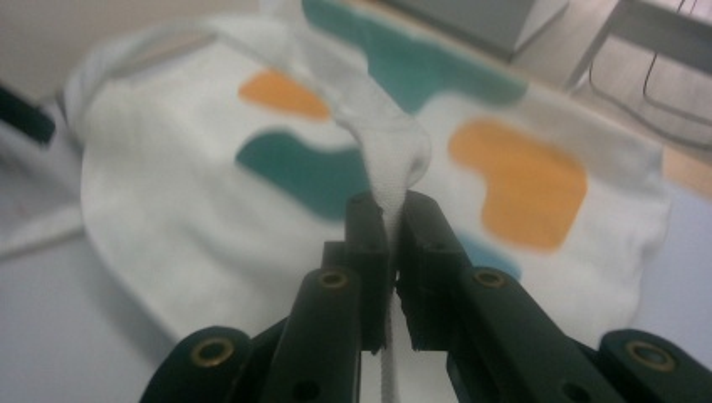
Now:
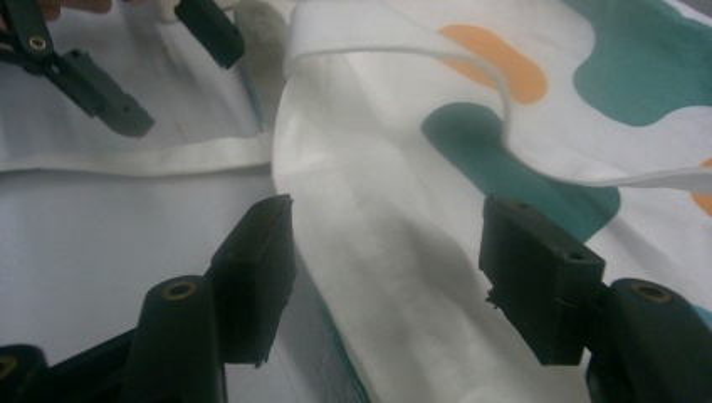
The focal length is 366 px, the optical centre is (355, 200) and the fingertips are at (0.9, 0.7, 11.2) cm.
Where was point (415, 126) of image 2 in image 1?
[229, 158]
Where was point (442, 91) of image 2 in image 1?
[254, 124]
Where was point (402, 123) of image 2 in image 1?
[216, 157]
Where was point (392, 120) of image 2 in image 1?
[206, 156]
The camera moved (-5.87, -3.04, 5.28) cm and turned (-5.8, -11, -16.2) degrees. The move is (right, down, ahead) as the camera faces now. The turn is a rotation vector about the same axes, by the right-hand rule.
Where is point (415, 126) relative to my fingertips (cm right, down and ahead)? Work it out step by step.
Same point in image 1: (229, 158)
Lens distortion: small
Corrected for the turn = (229, 158) rotated by (5.8, 11, 16.2) degrees = (322, 100)
Disparity in x = 322 - 415 = -93 px
Pixels from centre = 322 - 355 = -33 px
Depth = (focal length * move right - pixels from centre * move ahead) / disparity = (366 * (-5.87) - (-33) * 5.28) / (-93) = (-2148.42 - (-174.24)) / (-93) = -1974.18 / (-93) = 21.2 cm
Right of the camera = (x - centre x) * depth / focal length = (415 - 355) * 21.2 / 366 = 3.5 cm
Down from the camera = (y - centre y) * depth / focal length = (126 - 200) * 21.2 / 366 = -4.3 cm
Offset = (right, down, depth) - fingertips = (3.5, -4.3, 21.2) - (0.9, 0.7, 11.2) = (2.6, -5.0, 10.0) cm
If I closed now, would that point be between the fingertips? no
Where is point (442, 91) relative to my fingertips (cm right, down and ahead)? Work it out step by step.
Same point in image 1: (254, 124)
Lens distortion: small
Corrected for the turn = (254, 124) rotated by (5.8, 11, 16.2) degrees = (354, 72)
Disparity in x = 354 - 442 = -88 px
Pixels from centre = 354 - 355 = -1 px
Depth = (focal length * move right - pixels from centre * move ahead) / disparity = (366 * (-5.87) - (-1) * 5.28) / (-88) = (-2148.42 - (-5.28)) / (-88) = -2143.14 / (-88) = 24.4 cm
Right of the camera = (x - centre x) * depth / focal length = (442 - 355) * 24.4 / 366 = 5.8 cm
Down from the camera = (y - centre y) * depth / focal length = (91 - 200) * 24.4 / 366 = -7.3 cm
Offset = (right, down, depth) - fingertips = (5.8, -7.3, 24.4) - (0.9, 0.7, 11.2) = (4.9, -8.0, 13.2) cm
If I closed now, would that point be between the fingertips? no
